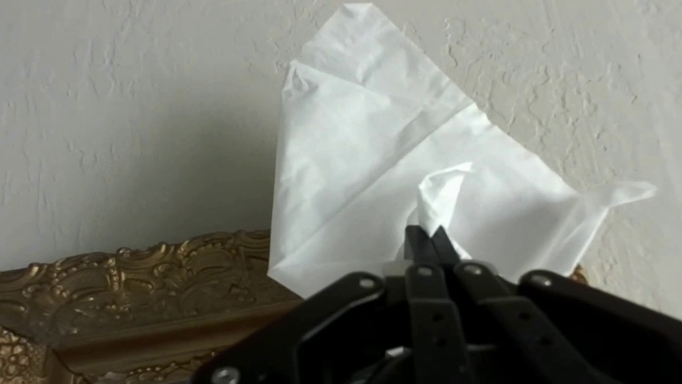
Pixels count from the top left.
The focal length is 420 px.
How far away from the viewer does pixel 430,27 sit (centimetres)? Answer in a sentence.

From the lens, pixel 430,27 is about 31.3cm away.

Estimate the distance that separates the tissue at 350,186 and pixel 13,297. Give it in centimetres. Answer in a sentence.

A string stretched from the tissue at 350,186 to pixel 13,297 would measure 17.0cm.

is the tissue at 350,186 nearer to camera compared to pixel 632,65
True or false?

True.

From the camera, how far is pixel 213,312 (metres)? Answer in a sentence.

Measured from the camera, pixel 213,312 is 0.210m away.

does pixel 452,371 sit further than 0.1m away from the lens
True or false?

False.

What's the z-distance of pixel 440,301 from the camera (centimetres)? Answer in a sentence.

The camera sees pixel 440,301 at a depth of 10.3cm.

